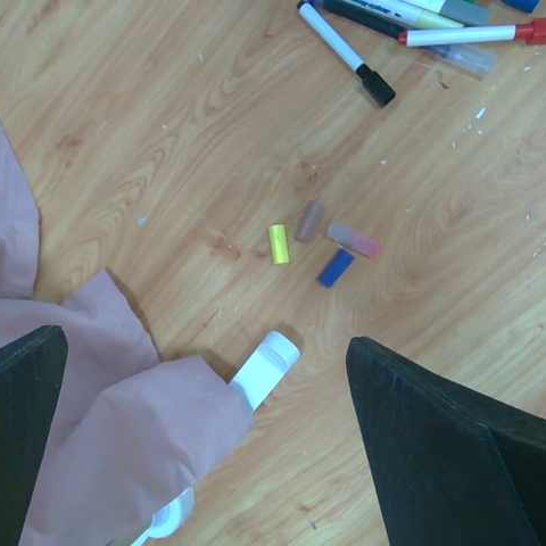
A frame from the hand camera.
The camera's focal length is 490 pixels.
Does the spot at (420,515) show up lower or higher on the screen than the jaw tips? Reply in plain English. The spot at (420,515) is lower in the picture.
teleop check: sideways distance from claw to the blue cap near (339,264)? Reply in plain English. That's 0.10 m right.
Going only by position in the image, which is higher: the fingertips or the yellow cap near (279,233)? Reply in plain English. In the image, the yellow cap near (279,233) appears higher than the fingertips.
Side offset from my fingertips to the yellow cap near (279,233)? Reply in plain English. Something like 0.05 m right.
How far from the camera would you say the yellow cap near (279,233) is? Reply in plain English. About 0.39 m.
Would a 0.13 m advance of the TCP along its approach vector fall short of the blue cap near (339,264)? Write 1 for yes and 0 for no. 1
